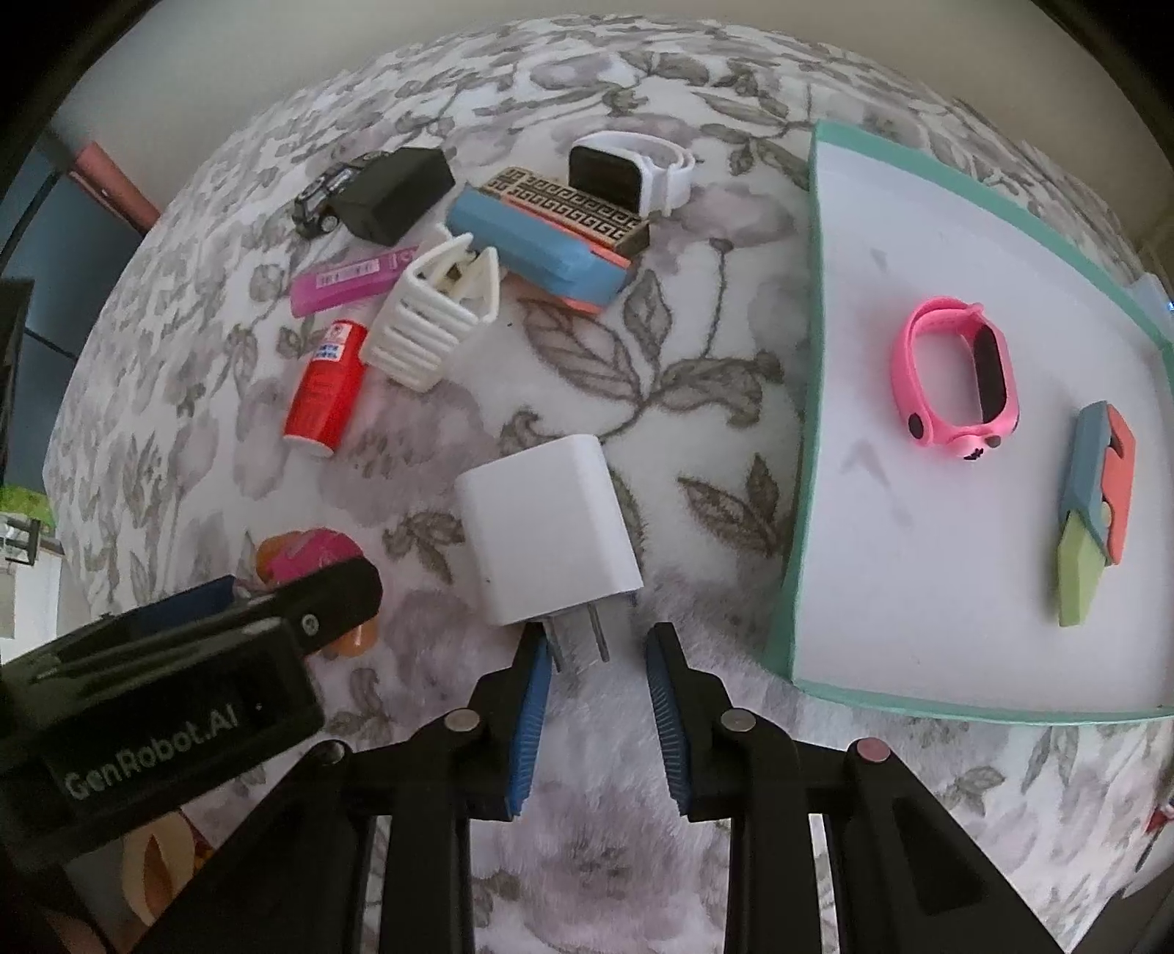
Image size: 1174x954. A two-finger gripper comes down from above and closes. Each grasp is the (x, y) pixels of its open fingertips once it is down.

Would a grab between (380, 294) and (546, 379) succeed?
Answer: Yes

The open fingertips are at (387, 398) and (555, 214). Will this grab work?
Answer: Yes

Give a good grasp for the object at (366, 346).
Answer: [[423, 399], [537, 201]]

